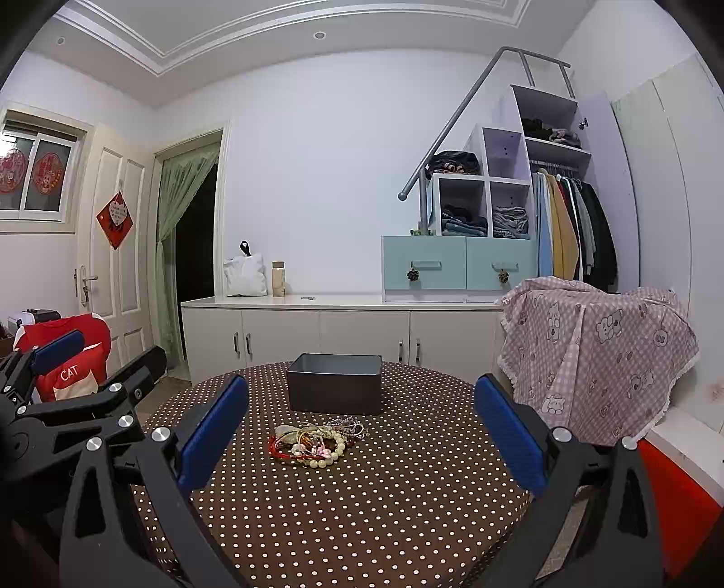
Tell me if the pink checked cloth at (597, 353) is nearer to the camera than 49in. (Y/N) -> Y.
Depth check: is the point at (269, 248) in front of the point at (153, 359) from the camera's point of view? (Y/N) -> N.
Which one is more distant from the lens: the table at (385, 498) or the point at (350, 92)? -> point at (350, 92)
I need the actual distance from the table at (385, 498) to the pink checked cloth at (597, 353), not the on-screen one. [inches] -> 30.0
